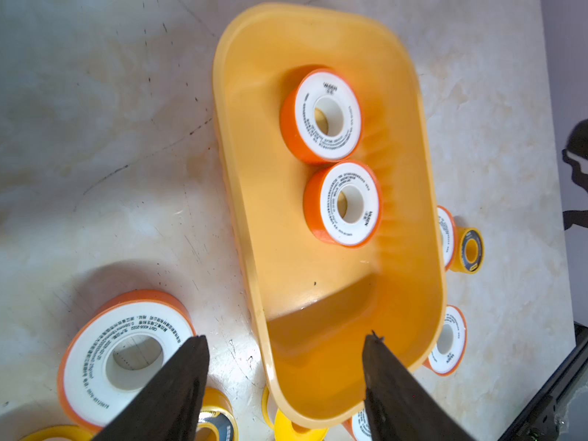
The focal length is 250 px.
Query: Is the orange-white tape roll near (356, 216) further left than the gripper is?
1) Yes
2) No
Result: 2
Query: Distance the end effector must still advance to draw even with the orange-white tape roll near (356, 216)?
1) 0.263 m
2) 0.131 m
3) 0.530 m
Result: 2
